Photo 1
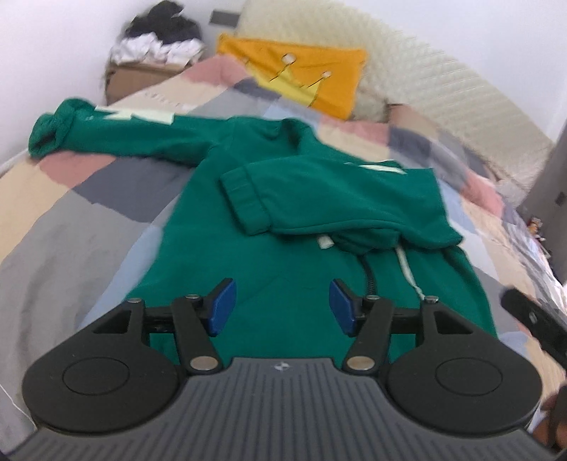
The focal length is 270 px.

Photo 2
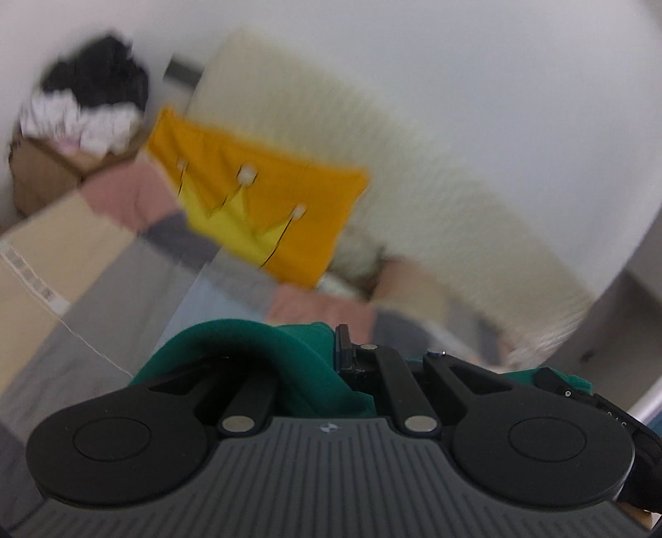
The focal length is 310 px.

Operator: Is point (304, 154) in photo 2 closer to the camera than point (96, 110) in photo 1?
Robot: No
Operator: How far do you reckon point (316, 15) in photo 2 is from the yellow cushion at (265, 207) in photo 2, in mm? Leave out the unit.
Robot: 628
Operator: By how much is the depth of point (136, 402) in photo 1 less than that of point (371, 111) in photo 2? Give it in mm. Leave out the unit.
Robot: 750
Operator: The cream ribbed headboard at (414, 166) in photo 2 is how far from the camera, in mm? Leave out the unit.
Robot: 846
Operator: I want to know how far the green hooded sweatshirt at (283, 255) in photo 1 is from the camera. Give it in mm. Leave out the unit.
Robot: 308
